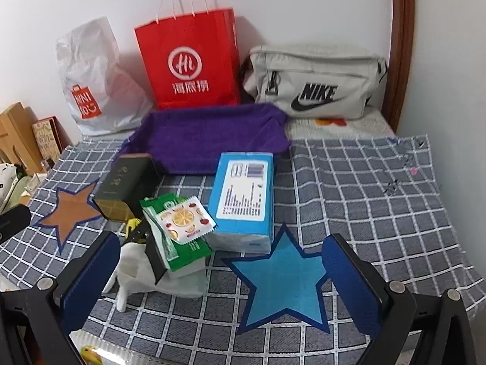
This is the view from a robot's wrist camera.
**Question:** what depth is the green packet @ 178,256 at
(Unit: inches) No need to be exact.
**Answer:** Around 11 in.

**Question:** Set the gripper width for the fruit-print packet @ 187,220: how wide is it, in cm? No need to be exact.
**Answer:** That'd be about 6 cm.

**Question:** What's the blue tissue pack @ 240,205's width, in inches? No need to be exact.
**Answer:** Close to 4 in.

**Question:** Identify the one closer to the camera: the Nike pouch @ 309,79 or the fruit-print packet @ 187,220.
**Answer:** The fruit-print packet sits closer.

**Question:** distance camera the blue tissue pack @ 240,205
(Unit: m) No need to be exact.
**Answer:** Its depth is about 0.32 m.

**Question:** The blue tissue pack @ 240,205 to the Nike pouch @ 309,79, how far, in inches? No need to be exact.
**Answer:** About 14 in, straight-line.

